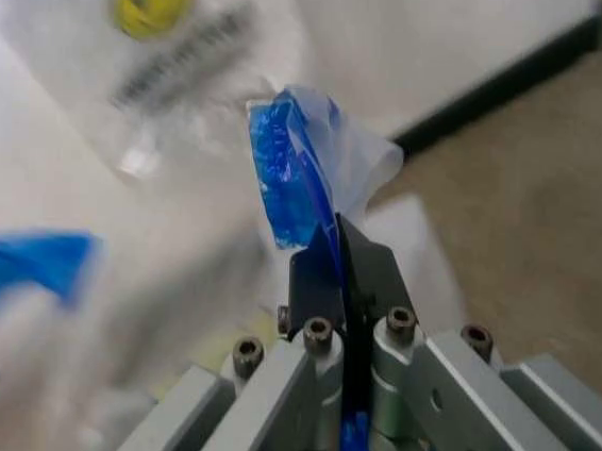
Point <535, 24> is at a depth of 0.500 meters.
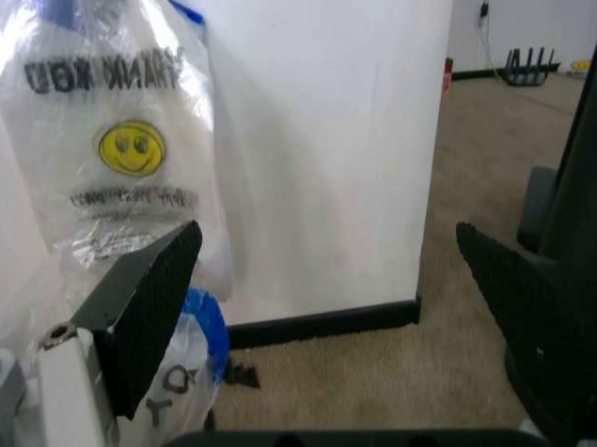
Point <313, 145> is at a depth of 0.537 meters.
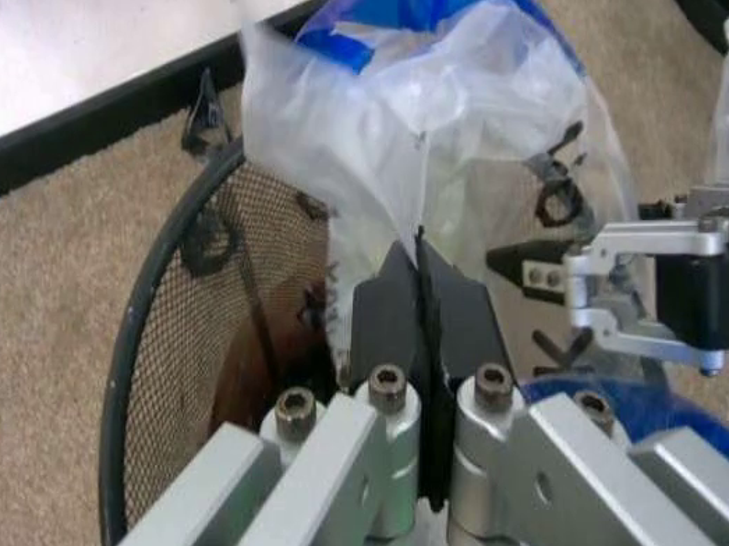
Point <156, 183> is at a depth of 0.481 meters.
